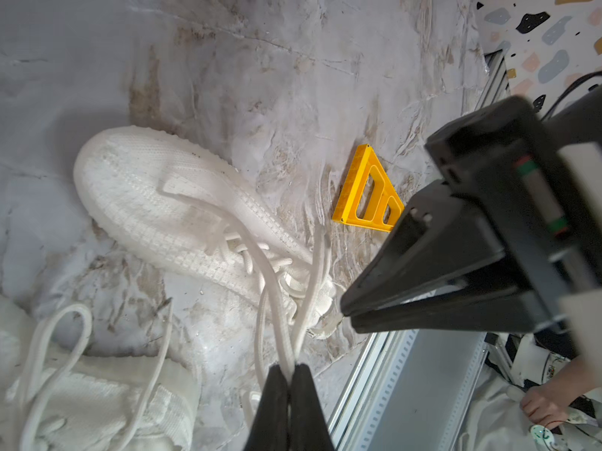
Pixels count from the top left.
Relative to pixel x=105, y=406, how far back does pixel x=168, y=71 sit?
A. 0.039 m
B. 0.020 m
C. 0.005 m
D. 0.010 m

A

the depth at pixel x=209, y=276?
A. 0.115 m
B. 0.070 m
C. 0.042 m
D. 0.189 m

D

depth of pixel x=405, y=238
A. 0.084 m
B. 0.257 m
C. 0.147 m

C

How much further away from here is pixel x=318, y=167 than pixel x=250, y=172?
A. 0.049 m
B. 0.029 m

A

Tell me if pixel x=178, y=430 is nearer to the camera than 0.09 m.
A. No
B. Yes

A

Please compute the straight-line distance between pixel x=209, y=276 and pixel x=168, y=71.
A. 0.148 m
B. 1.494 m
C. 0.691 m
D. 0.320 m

A

